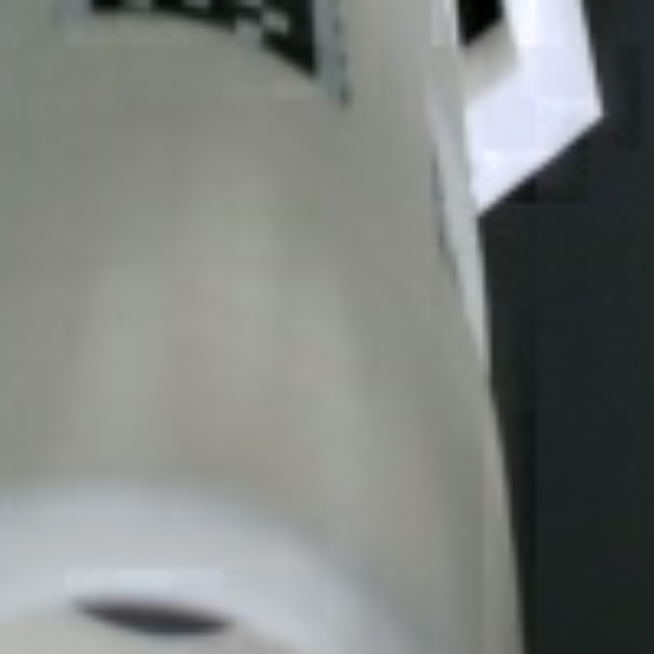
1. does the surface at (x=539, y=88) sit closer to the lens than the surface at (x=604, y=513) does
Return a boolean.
true
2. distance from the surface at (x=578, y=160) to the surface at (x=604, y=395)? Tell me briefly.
Straight line: 5.3 centimeters.
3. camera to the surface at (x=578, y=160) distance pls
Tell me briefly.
Its depth is about 34.3 centimeters.
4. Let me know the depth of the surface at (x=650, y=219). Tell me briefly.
Maybe 34.9 centimeters.
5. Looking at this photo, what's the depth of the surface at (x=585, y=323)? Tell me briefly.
Maybe 35.8 centimeters.
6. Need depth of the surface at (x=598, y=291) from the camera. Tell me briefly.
It's 35.5 centimeters away.
